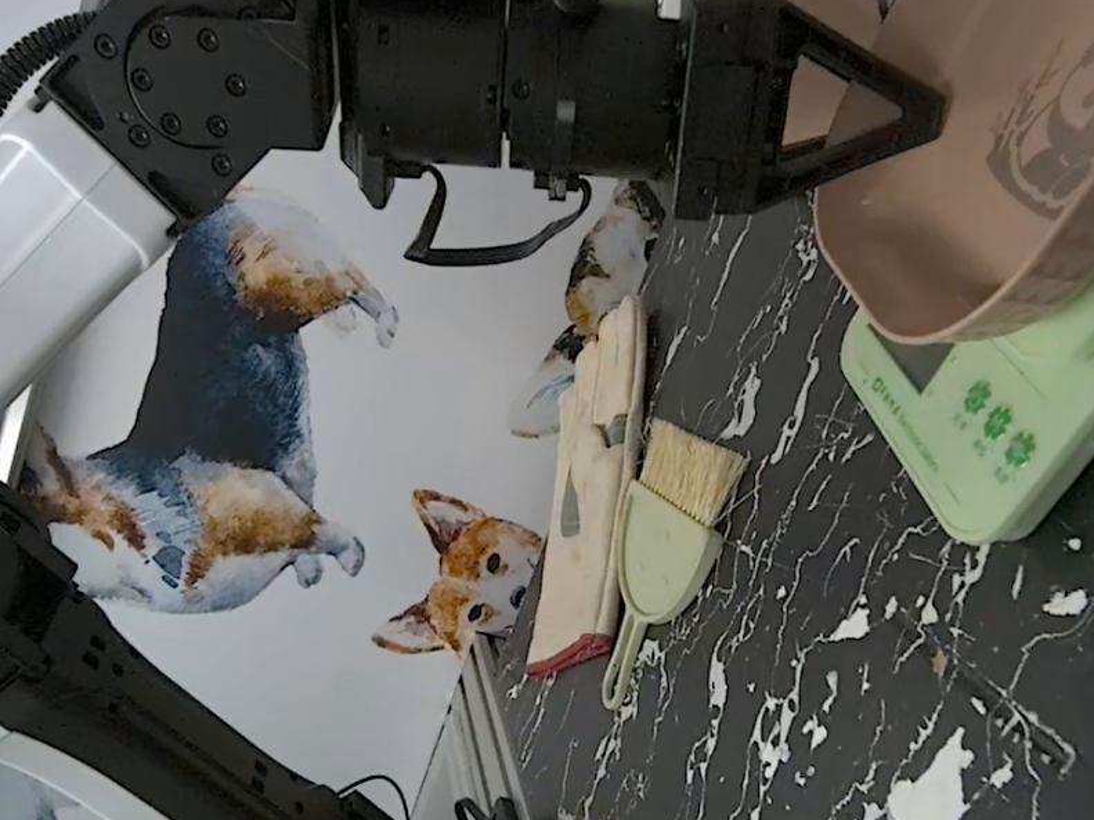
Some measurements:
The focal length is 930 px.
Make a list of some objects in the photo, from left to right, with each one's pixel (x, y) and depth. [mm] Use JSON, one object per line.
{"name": "beige cloth", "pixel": [599, 436], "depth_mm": 661}
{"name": "small green dustpan", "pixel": [667, 557], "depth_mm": 526}
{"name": "small brush", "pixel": [670, 545], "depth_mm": 530}

